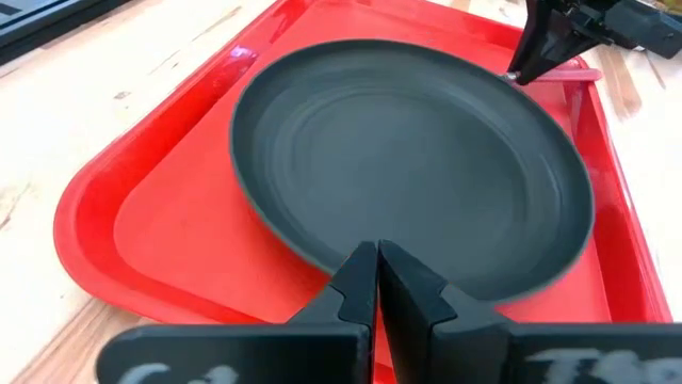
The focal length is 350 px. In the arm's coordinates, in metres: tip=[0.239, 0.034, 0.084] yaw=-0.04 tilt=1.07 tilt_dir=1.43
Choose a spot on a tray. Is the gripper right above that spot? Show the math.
Tray: pixel (168, 249)
Where the gripper would land: (334, 346)
Gap right in the picture ≈ -0.099 m
Gap up in the picture ≈ 0.051 m
Picture right, in the arm's axes = (cos(yaw), sin(yaw)) = (cos(-0.04), sin(-0.04)) = (0.999, -0.040)
Picture up, in the arm's axes = (-sin(yaw), cos(yaw)) = (0.040, 0.999)
Move = gap right * picture right + gap up * picture up = -0.099 * (0.999, -0.040) + 0.051 * (0.040, 0.999) = (-0.097, 0.055) m
Goal = tip + move = (0.239, 0.034) + (-0.097, 0.055) = (0.142, 0.089) m
Length of the move = sqrt((-0.097)^2 + 0.055^2) = 0.112 m
Lined up (within 0.02 m)? 0.112 >= 0.02, so no
